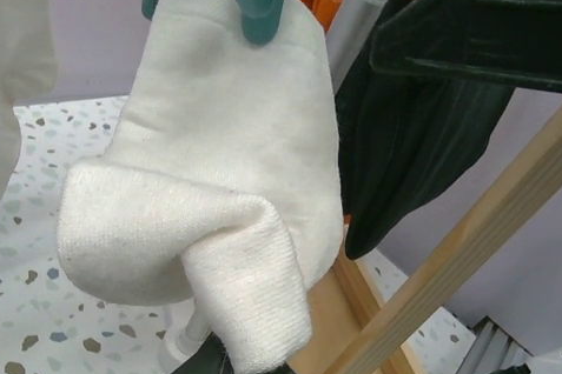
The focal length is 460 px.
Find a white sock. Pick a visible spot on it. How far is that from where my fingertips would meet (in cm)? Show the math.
Where the fingertips would meet: at (246, 326), depth ~ 14.8 cm
White sock: at (210, 199), depth ~ 10.8 cm
Forward = object depth - fingertip depth = 10.8 - 14.8 = -4.0 cm
Right of the fingertips ~ -0.6 cm
Down from the fingertips ~ -3.7 cm
Total distance = sqrt(forward**2 + right**2 + down**2) = sqrt((-4.0)**2 + (-0.6)**2 + (-3.7)**2) = 5.5 cm
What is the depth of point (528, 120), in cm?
63.4
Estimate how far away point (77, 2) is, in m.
0.661
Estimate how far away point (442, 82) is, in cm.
32.7
